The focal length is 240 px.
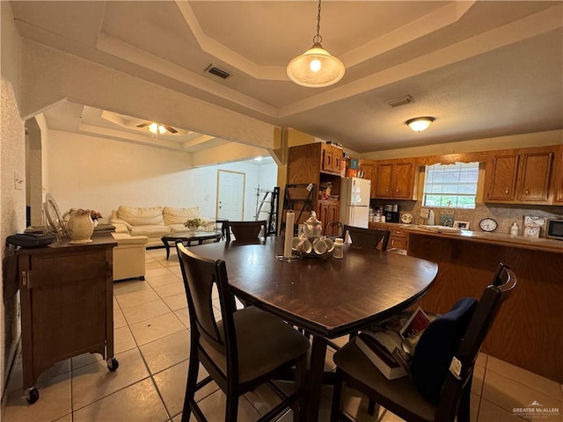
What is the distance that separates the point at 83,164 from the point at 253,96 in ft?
15.4

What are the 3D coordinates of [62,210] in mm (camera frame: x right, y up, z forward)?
(-4700, 9, 5043)

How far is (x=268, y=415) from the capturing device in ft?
3.46

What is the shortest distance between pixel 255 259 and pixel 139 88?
226 cm

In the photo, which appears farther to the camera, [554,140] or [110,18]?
[554,140]

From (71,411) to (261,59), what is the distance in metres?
3.03

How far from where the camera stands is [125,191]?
19.2 ft

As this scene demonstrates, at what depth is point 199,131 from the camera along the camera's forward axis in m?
3.01

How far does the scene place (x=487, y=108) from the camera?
282 cm

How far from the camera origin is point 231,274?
1.23m

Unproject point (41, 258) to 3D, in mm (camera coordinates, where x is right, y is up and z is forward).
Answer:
(-1430, -286, 1405)

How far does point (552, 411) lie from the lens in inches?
58.4

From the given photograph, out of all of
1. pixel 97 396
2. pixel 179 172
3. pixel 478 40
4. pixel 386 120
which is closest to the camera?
pixel 97 396

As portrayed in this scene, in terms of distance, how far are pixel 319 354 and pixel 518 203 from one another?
4372 mm

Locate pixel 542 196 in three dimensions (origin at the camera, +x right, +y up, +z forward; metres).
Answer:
(3.65, 0.20, 3.30)

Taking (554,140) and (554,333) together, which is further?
(554,140)

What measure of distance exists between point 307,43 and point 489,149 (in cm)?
375

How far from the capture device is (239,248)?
6.13 feet

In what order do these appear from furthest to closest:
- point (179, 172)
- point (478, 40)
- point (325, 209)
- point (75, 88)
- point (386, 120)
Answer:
1. point (179, 172)
2. point (325, 209)
3. point (386, 120)
4. point (75, 88)
5. point (478, 40)

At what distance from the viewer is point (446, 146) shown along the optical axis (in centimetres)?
441

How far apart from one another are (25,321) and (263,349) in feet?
4.73

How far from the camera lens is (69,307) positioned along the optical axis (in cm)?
152

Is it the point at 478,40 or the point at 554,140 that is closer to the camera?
the point at 478,40
